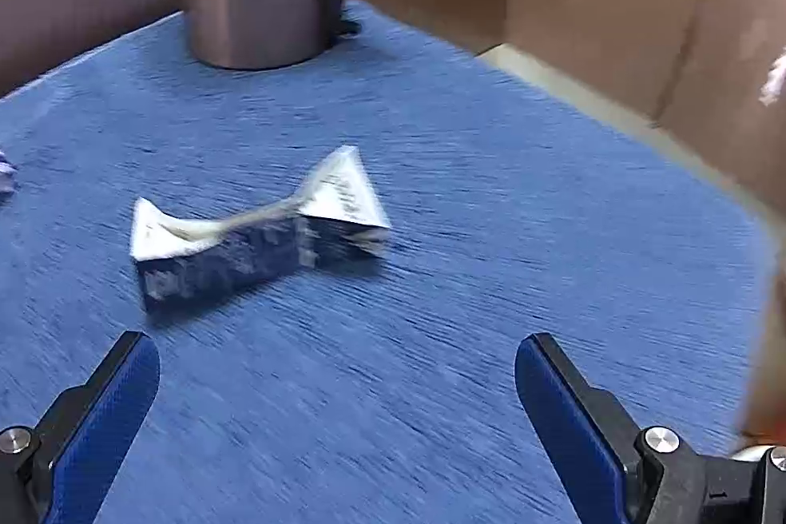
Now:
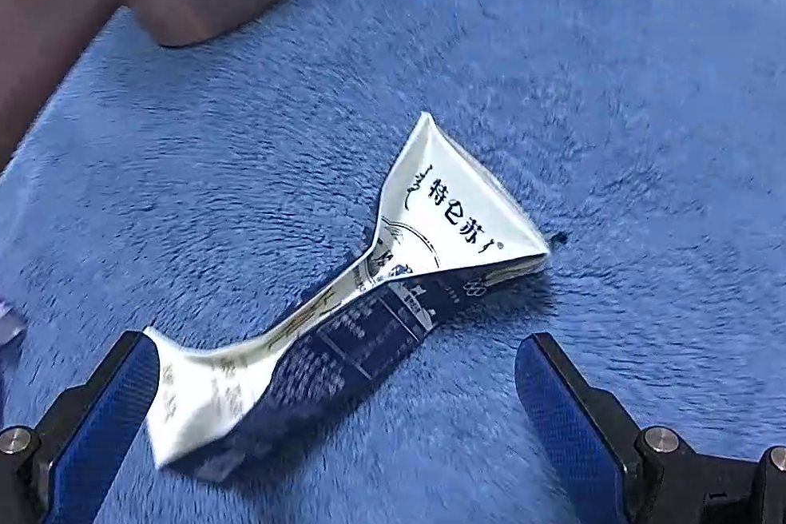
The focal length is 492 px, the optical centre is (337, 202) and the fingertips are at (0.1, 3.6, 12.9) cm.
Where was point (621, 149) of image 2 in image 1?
[455, 218]
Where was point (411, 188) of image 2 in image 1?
[326, 181]
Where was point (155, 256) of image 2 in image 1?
[142, 178]
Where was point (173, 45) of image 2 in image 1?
[203, 60]
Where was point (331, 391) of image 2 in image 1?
[240, 272]
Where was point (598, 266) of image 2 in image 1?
[413, 267]
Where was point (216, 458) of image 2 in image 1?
[162, 274]
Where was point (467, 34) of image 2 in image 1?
[393, 131]
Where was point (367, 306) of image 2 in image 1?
[282, 226]
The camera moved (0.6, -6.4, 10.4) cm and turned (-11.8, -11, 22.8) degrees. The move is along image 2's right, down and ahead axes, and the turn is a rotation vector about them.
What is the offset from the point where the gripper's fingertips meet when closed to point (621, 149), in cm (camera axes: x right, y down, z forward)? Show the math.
In image 1: (455, 218)
Lens distortion: large, but it has little effect on this depth
With the camera's turn undone = (455, 218) rotated by (11.8, 11, -22.8) degrees = (539, 44)
Shift in y = 44 - 149 = -105 px
Pixels from centre = 44 - 202 = -158 px
Depth = (focal length * move down - pixels from centre * move ahead) / shift = (492 * (-6.4) - (-158) * 10.4) / (-105) = (-3148.8 - (-1643.2)) / (-105) = -1505.6 / (-105) = 14.3 cm
Right of the camera ~ 9.4 cm
Down from the camera ~ -1.8 cm
Offset = (right, down, depth) - fingertips = (9.4, -1.8, 14.3) - (0.1, 3.6, 12.9) = (9.3, -5.4, 1.4) cm
Between the fingers? no
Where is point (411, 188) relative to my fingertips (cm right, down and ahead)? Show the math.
In image 1: (326, 181)
Lens distortion: small
With the camera's turn undone = (326, 181) rotated by (11.8, 11, -22.8) degrees = (392, 66)
Shift in y = 66 - 188 = -122 px
Pixels from centre = 66 - 202 = -136 px
Depth = (focal length * move down - pixels from centre * move ahead) / shift = (492 * (-6.4) - (-136) * 10.4) / (-122) = (-3148.8 - (-1414.4)) / (-122) = -1734.4 / (-122) = 14.2 cm
Right of the camera = (x - centre x) * depth / focal length = (411 - 337) * 14.2 / 492 = 2.1 cm
Down from the camera = (y - centre y) * depth / focal length = (188 - 202) * 14.2 / 492 = -0.4 cm
Offset = (right, down, depth) - fingertips = (2.1, -0.4, 14.2) - (0.1, 3.6, 12.9) = (2.0, -4.0, 1.3) cm
Between the fingers? no
